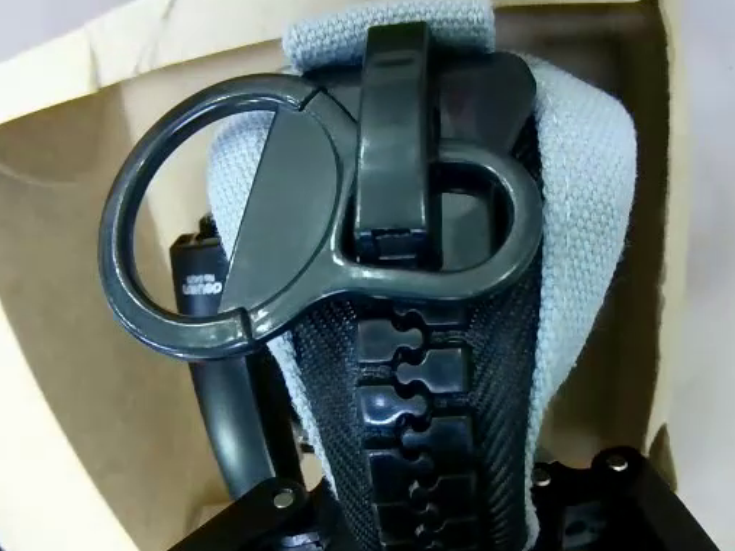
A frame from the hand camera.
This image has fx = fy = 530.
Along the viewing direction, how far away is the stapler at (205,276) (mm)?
171 mm.
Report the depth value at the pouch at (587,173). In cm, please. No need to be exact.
7 cm.
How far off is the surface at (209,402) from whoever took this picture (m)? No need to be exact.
0.18 m.
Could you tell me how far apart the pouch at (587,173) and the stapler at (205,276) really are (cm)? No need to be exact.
13 cm.
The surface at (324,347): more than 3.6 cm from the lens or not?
Yes.
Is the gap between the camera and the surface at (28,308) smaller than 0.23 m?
Yes.
